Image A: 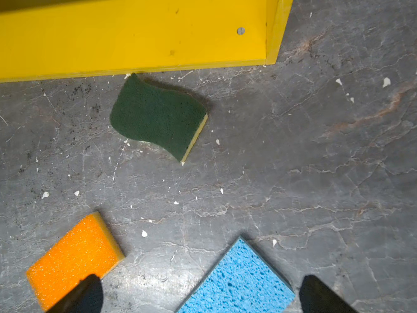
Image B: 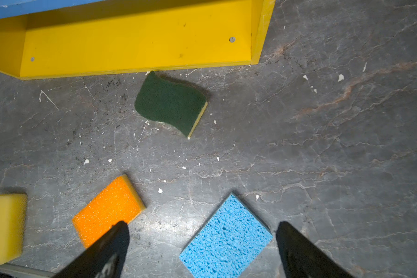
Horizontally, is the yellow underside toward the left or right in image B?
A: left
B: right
A
